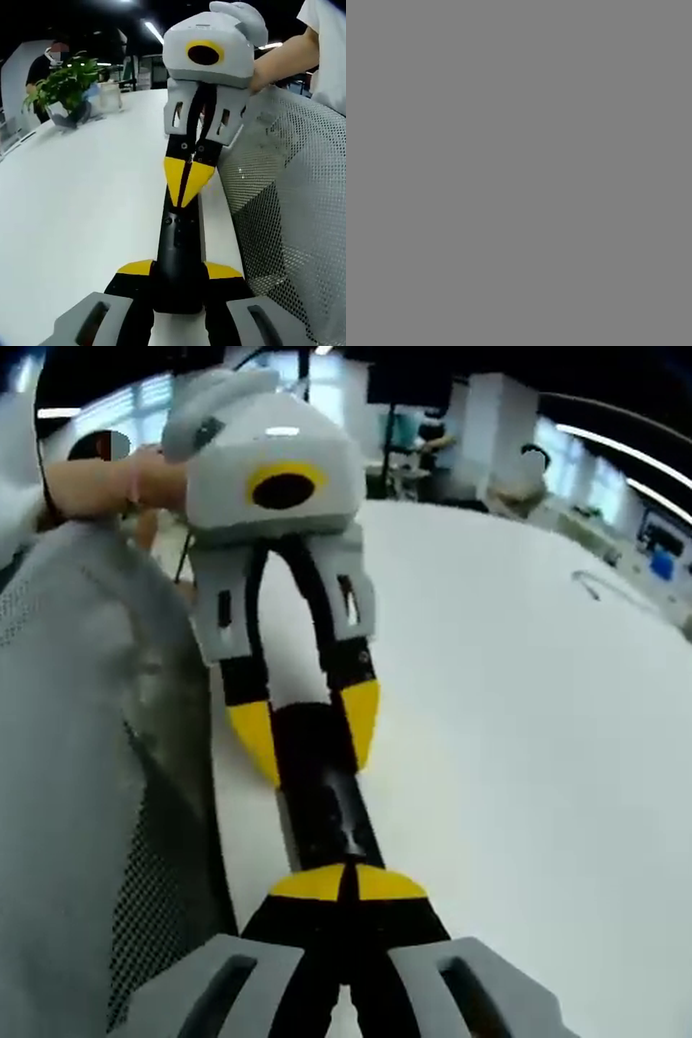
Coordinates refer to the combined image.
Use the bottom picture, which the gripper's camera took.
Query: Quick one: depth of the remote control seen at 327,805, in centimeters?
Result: 13.1 cm
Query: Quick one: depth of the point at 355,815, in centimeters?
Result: 13.1 cm
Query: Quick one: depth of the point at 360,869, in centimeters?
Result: 9.8 cm
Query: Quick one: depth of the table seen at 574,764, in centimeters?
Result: 17.2 cm
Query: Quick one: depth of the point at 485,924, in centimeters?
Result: 10.6 cm
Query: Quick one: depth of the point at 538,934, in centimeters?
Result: 9.8 cm
